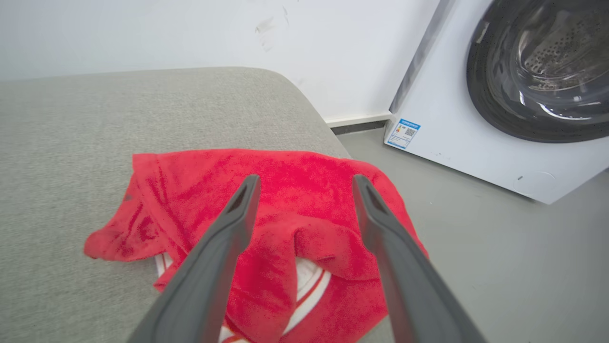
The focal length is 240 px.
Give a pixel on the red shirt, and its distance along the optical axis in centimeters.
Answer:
[199, 190], 16.8 centimeters

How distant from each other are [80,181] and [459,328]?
10.26 inches

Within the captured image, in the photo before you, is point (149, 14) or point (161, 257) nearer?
point (161, 257)

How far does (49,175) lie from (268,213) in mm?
190

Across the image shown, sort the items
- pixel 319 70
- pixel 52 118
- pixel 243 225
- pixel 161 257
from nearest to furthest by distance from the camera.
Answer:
1. pixel 243 225
2. pixel 161 257
3. pixel 52 118
4. pixel 319 70

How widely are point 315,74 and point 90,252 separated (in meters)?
0.62

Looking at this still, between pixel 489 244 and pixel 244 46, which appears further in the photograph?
pixel 489 244

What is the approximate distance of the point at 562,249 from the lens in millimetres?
666

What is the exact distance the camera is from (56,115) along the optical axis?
235 millimetres

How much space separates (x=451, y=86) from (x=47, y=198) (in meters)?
0.79

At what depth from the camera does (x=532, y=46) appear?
0.50 m

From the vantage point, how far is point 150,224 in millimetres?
156

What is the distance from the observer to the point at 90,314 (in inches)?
5.25

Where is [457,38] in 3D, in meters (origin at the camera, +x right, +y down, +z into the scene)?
(0.373, -0.313, 0.549)

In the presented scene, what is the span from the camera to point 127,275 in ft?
0.50

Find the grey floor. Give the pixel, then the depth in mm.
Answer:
(475,247), 637 mm

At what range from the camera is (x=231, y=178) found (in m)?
0.18

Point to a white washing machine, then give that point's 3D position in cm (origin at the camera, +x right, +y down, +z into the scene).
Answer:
(452, 119), at (43.9, -14.3, 68.0)

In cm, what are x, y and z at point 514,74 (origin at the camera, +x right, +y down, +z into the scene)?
(50.6, -22.6, 53.9)

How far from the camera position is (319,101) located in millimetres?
714
